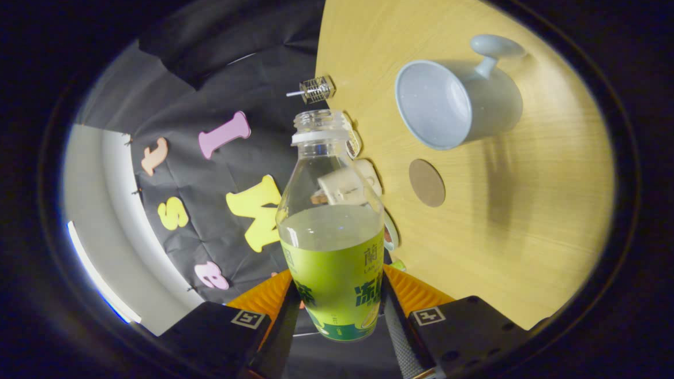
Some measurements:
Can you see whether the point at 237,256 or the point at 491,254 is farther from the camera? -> the point at 237,256
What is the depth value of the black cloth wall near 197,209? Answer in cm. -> approximately 75.7 cm
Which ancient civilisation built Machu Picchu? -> The Inca built Machu Picchu.
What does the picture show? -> A gripper holds a clear bottle with a green label near a wooden table with a light blue mug, with colourful letters on a black cloth behind.
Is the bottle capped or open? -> The bottle is open, with no cap on it.
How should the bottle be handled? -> Keep it upright and grip gently.
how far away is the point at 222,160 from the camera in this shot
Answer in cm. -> approximately 73.7 cm
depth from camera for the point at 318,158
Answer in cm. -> approximately 8.6 cm
